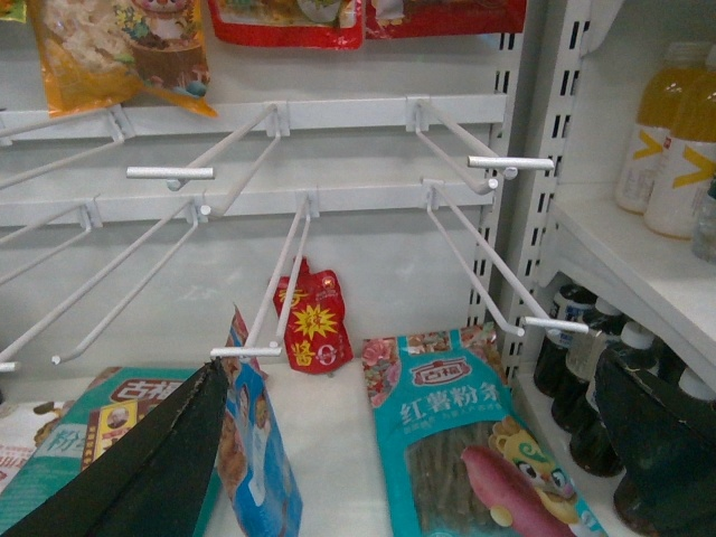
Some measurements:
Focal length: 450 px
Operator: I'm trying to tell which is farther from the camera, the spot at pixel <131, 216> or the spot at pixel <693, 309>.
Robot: The spot at pixel <131, 216>.
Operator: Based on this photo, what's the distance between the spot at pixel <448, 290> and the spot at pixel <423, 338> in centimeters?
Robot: 8.0 centimeters.
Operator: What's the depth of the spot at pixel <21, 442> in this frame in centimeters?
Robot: 55.2 centimeters.
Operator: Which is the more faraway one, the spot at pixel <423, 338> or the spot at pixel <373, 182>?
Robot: The spot at pixel <423, 338>.
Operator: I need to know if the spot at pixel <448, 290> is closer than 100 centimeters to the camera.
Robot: Yep.
